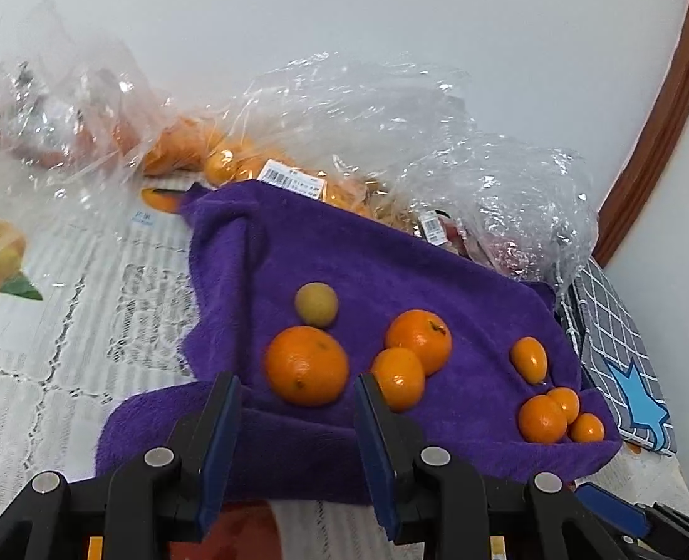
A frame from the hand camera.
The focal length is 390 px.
The direct distance between the small yellow-green fruit located at (x=316, y=305) and the purple towel located at (x=364, y=253) works out to 111 mm.
The distance separating pixel (x=114, y=9) and the oval kumquat located at (x=529, y=361) is roughly 527 mm.
Pixel (x=321, y=216) lies at a distance from pixel (x=62, y=145) of about 205 mm.
Measured from the camera, pixel (x=561, y=257) is 423 mm away.
Along the camera's viewing axis, the purple towel located at (x=364, y=253) is 325 mm out.
Comparing how far the oval kumquat located at (x=529, y=361) and the small yellow-green fruit located at (x=316, y=305) are from the camera, the farther is the oval kumquat.
The estimated depth of pixel (x=191, y=74) from the camera is 339 mm.
From the viewpoint of this photo, pixel (x=321, y=216) is 304 mm away.
